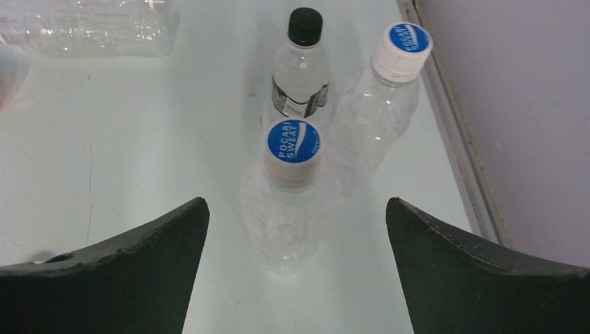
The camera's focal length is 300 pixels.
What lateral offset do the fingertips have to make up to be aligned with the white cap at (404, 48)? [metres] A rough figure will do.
Right by 0.06 metres
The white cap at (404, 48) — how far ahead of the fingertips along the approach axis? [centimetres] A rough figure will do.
Approx. 8 centimetres
